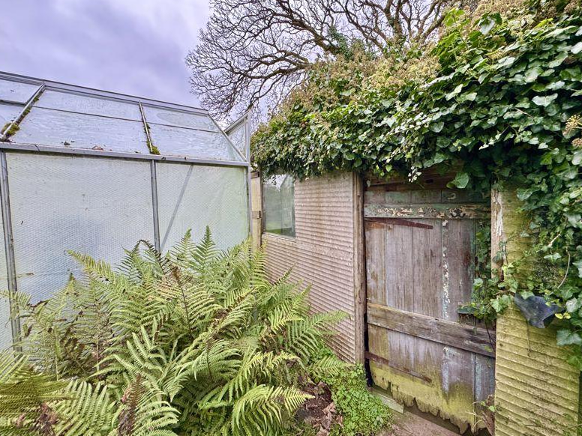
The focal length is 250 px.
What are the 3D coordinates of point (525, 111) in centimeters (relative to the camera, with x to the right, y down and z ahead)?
(117, -53, 121)

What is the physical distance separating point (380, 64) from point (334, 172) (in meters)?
1.09

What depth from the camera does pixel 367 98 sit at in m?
2.10

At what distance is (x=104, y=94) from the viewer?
2.87m

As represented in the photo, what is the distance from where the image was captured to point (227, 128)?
321 cm

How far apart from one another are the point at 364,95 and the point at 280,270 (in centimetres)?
253

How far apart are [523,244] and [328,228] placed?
161 cm

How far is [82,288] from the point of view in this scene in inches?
63.9

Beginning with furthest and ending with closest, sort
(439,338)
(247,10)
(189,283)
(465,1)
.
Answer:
(247,10)
(465,1)
(439,338)
(189,283)

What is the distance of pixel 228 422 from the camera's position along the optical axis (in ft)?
4.24

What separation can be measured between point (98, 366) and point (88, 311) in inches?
16.1

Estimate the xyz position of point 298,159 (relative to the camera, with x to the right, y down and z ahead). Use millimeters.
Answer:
(95, -682, 2872)

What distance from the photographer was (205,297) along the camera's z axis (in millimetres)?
1521

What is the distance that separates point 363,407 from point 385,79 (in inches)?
113

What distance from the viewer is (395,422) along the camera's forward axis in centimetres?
218

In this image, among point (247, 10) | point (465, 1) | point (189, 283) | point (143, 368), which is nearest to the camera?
point (143, 368)

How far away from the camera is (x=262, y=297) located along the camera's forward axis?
2.04 m

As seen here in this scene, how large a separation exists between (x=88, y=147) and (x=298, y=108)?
217 cm

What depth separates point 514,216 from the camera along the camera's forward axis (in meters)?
1.39

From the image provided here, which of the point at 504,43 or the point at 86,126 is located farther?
the point at 86,126

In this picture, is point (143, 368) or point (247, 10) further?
point (247, 10)

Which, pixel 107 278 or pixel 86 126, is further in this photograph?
pixel 86 126

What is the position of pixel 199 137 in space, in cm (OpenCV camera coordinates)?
(-102, -90, 275)
